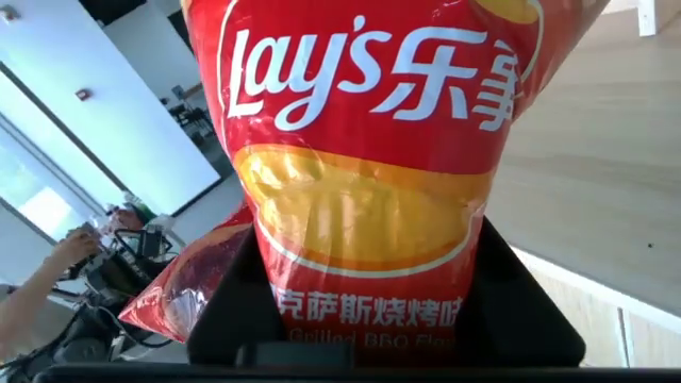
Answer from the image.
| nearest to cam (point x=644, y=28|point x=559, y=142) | Point x=559, y=142 |
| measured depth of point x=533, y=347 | 0.066 metres |
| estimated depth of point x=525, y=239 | 0.310 metres |
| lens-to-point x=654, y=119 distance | 0.331 metres |
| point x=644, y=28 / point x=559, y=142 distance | 0.230 metres |
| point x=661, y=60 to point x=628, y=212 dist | 0.247 metres |
